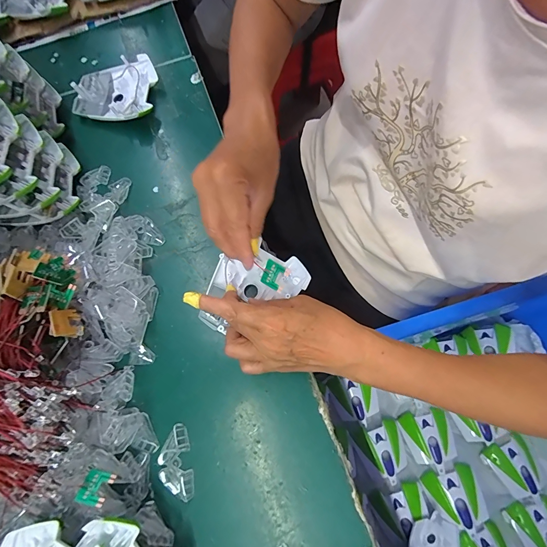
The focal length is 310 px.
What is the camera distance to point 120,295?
33.0 centimetres

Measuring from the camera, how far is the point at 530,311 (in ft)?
2.08

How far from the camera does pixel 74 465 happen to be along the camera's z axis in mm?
277

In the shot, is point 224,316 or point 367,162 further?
point 367,162

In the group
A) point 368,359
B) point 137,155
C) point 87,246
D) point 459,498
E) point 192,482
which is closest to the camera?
point 368,359

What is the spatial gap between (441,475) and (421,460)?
0.04 metres

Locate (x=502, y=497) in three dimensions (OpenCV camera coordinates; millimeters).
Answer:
(409, 400, 551)

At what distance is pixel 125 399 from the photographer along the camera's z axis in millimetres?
293

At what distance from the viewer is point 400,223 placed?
0.37 metres

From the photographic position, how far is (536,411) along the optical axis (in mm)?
242

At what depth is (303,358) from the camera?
10.92 inches

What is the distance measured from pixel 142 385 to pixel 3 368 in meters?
0.12

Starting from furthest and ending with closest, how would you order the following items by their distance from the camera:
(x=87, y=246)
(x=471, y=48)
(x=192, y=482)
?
1. (x=87, y=246)
2. (x=192, y=482)
3. (x=471, y=48)

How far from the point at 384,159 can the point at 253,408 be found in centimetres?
31.0

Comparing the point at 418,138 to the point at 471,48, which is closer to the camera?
the point at 471,48

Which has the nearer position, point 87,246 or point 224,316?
point 224,316

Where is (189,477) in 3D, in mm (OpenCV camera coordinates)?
(-81, 196, 296)

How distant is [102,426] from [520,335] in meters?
0.73

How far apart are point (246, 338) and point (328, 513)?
0.585 ft

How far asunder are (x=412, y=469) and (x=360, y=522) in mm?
358

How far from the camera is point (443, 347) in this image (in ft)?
2.06

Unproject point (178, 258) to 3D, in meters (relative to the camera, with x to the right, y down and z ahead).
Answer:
(-0.111, -0.018, 0.364)

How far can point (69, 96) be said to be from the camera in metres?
0.43
